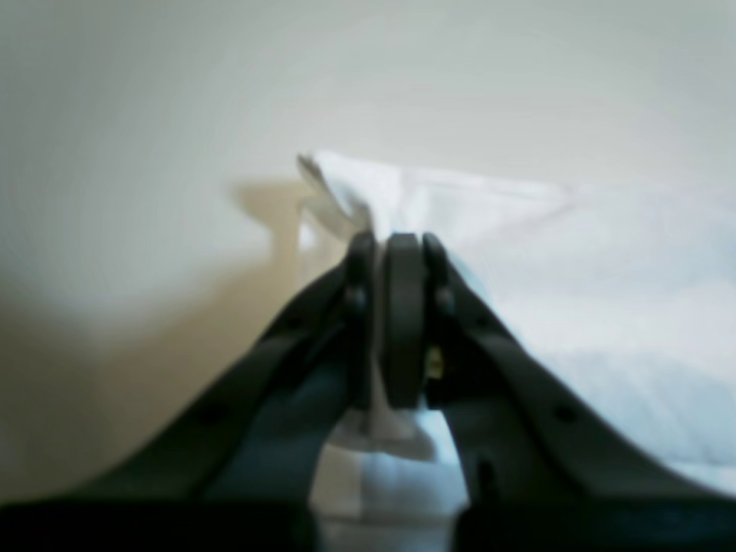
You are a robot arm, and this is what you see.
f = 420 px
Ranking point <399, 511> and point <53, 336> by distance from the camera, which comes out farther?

point <53, 336>

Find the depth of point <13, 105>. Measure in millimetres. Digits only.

168

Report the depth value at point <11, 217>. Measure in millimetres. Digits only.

167

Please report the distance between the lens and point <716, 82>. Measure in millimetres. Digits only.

142

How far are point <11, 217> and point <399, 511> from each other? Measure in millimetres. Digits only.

181

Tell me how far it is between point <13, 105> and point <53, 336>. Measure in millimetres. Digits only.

91

